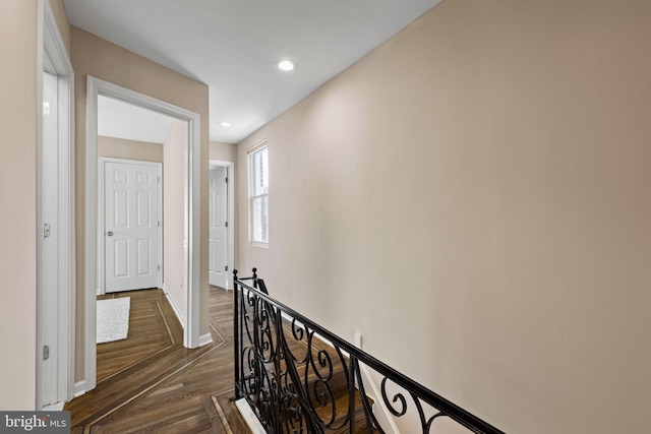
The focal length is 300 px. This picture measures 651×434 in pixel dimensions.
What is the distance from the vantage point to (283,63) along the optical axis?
97.3 inches

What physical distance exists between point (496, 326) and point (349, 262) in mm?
1217

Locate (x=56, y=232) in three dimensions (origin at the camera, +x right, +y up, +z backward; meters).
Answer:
(-1.66, -0.09, -1.87)

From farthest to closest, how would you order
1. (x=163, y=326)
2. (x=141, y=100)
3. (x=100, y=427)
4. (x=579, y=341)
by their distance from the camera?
(x=163, y=326)
(x=141, y=100)
(x=100, y=427)
(x=579, y=341)

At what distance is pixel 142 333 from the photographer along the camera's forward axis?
10.2ft

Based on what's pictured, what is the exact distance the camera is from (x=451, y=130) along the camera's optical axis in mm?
1719

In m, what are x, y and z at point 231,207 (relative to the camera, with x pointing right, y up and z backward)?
(-1.53, 0.15, -4.94)

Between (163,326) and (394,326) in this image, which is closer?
(394,326)

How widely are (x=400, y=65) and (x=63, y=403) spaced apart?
308cm

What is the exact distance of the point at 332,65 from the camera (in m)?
2.48

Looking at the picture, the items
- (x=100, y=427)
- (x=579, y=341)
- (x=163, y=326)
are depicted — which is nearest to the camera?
(x=579, y=341)

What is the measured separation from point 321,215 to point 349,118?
90 centimetres

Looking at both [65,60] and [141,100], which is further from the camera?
[141,100]

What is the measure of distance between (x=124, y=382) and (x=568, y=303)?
109 inches

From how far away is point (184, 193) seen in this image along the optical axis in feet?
9.87

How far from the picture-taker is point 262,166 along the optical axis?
4.30 metres

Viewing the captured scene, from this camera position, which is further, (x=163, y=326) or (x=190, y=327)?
(x=163, y=326)

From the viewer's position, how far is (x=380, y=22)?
6.40ft

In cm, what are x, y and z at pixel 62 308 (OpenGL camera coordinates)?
(-163, -57, -189)

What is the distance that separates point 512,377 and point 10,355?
1994 mm

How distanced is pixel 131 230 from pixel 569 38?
5.66 m

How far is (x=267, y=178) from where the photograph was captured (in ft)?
13.6

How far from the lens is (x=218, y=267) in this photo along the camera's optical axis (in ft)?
17.5
